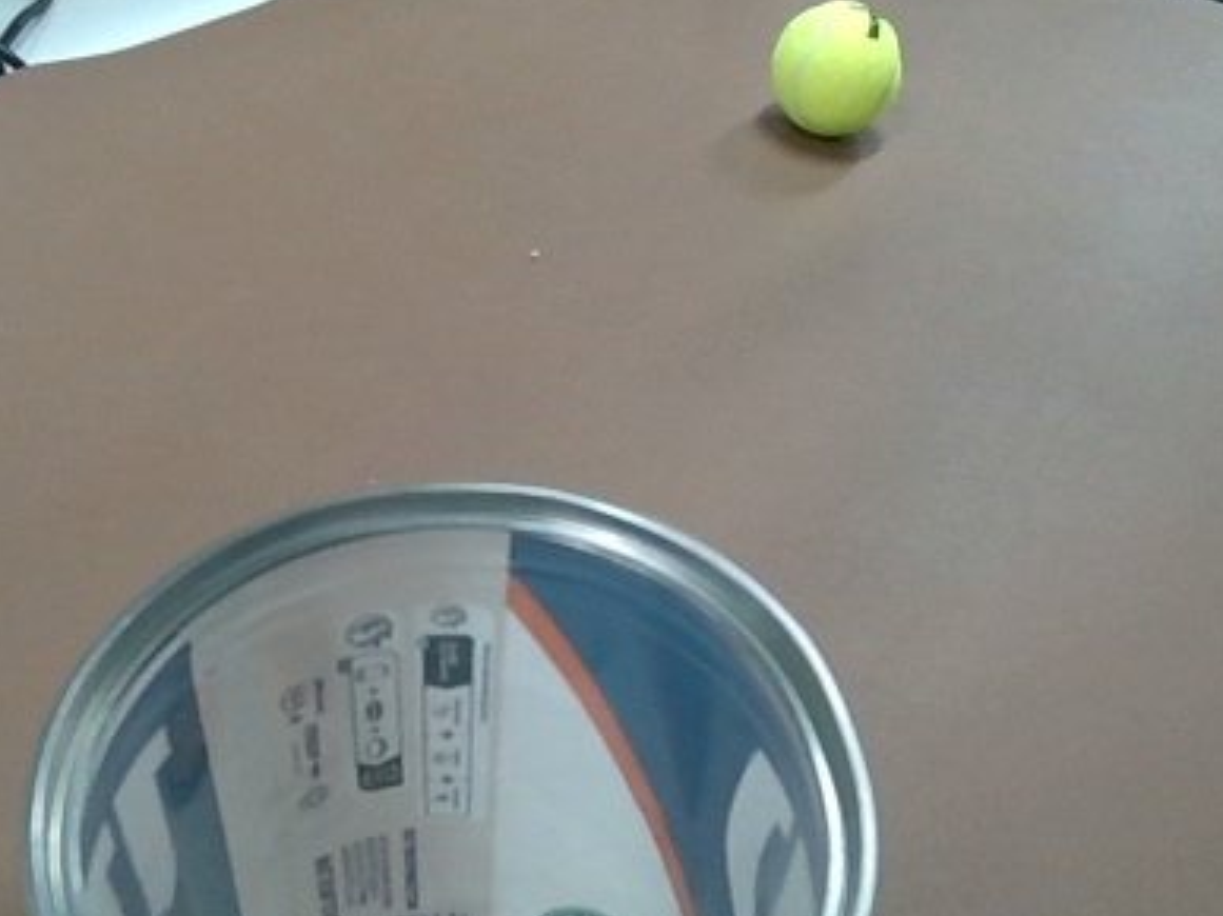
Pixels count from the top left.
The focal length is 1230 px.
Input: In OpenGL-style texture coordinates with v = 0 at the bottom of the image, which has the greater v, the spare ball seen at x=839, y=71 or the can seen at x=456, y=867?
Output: the spare ball
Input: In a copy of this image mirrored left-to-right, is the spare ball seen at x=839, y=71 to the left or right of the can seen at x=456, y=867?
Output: left
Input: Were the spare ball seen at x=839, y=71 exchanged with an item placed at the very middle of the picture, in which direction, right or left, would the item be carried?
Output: right
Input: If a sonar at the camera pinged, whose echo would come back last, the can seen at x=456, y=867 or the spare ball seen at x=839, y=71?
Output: the spare ball
